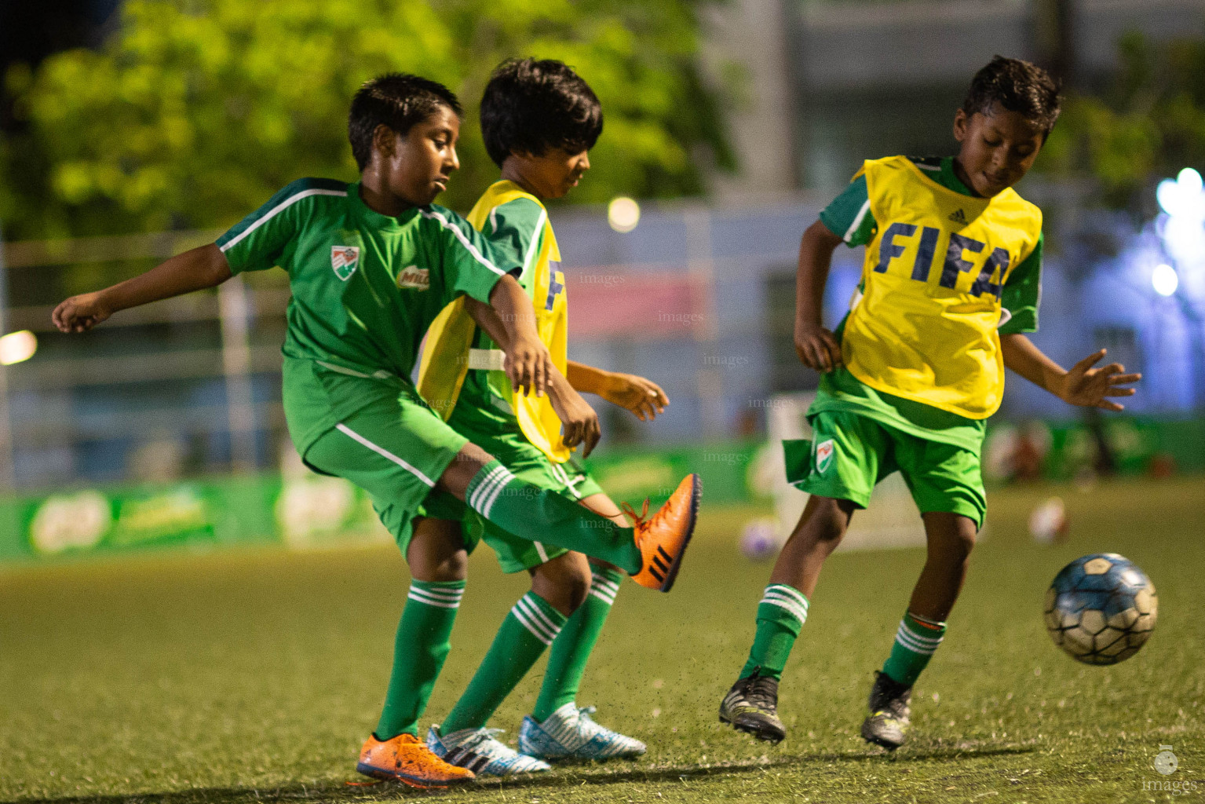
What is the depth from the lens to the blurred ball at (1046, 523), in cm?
1771.9
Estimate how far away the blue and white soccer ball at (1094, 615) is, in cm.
670.3
